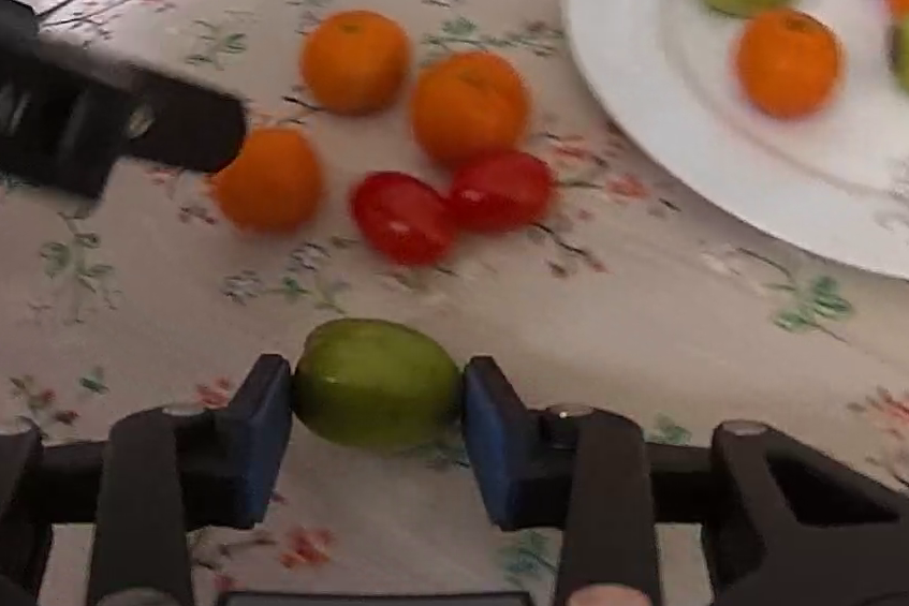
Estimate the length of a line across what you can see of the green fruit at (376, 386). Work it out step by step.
Real size ≈ 2.3 cm
Edges: (369, 450), (385, 320)
Size in the image = √((385 − 369)² + (450 − 320)²) = 131 px
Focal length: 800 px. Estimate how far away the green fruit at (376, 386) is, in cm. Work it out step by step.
Depth = focal length × real size / size in the image = 800 × 2.3 / 131 = 14.0 cm
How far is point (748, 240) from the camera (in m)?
0.18
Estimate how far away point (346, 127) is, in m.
0.24
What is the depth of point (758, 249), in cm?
18.0
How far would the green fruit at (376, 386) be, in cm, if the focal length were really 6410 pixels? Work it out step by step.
Depth = focal length × real size / size in the image = 6410 × 2.3 / 131 = 112.5 cm
